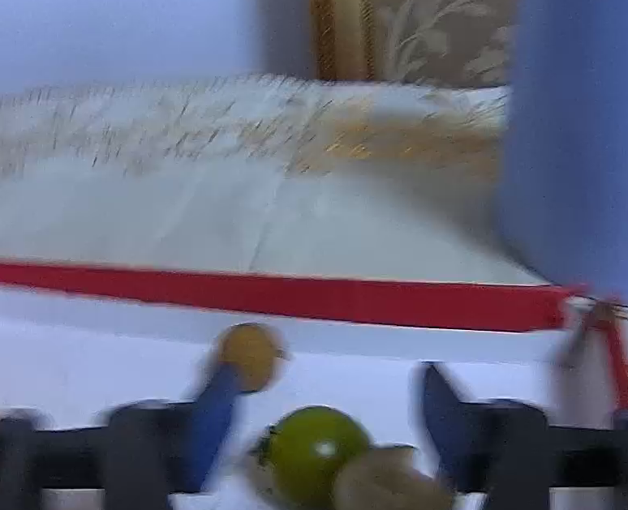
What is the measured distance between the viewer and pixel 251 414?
22.2cm

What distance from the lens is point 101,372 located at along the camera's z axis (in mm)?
246

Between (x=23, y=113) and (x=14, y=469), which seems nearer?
(x=14, y=469)

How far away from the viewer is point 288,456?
0.576 ft

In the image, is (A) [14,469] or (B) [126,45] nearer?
(A) [14,469]

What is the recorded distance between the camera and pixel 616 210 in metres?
0.239

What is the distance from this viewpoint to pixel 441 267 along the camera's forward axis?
29.6 cm

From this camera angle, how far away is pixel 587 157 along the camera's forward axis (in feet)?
0.782

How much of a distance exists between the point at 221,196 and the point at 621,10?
0.828 feet

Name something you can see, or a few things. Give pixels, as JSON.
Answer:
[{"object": "small brown kiwi", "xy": [250, 356]}]

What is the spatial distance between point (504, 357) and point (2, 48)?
89.6 centimetres

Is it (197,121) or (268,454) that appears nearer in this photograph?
(268,454)

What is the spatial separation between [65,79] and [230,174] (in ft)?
1.987

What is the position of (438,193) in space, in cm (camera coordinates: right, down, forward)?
(7.4, -3.6, 35.4)

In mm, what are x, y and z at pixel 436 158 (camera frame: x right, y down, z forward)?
(81, -64, 393)

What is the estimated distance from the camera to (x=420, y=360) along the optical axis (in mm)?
237

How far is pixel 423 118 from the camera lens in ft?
1.476

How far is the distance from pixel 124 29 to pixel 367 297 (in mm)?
743
